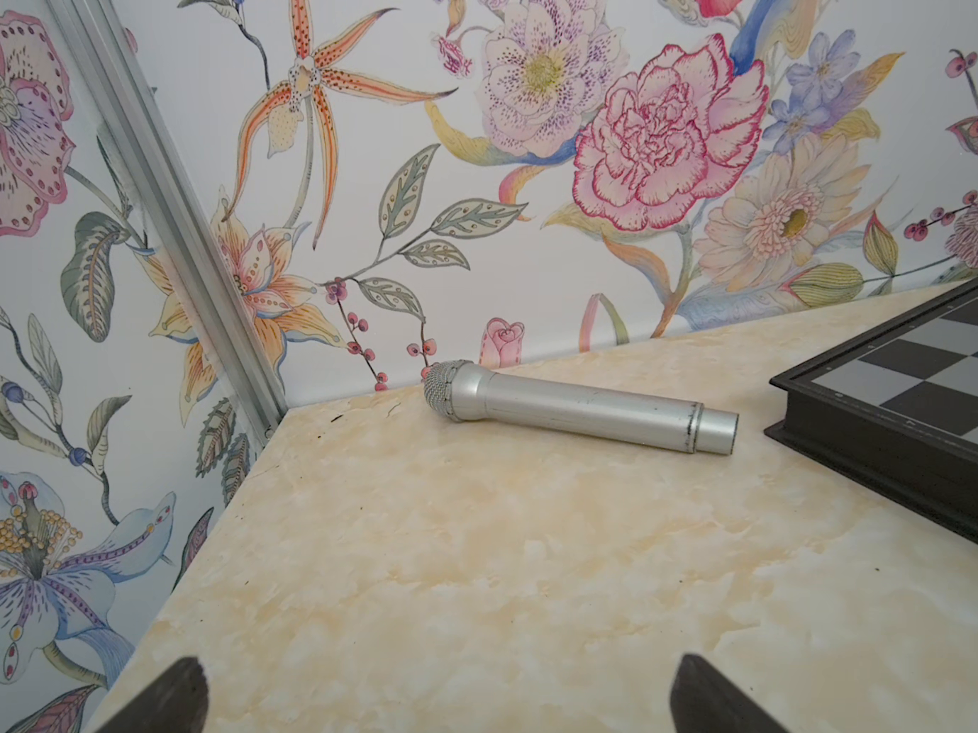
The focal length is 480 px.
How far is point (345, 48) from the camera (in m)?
0.389
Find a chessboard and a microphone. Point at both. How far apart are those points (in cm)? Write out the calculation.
Chessboard: pixel (966, 409), depth ≈ 23.2 cm
Microphone: pixel (464, 391), depth ≈ 37.6 cm
Gap in the image plane ≈ 23.8 cm
Depth gap = 37.6 − 23.2 = 14.4 cm
Straight-line distance = √(gap in the image plane² + depth gap²) = √(23.8² + 14.4²) = 27.8 cm
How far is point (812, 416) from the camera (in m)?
0.275
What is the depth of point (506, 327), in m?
0.495
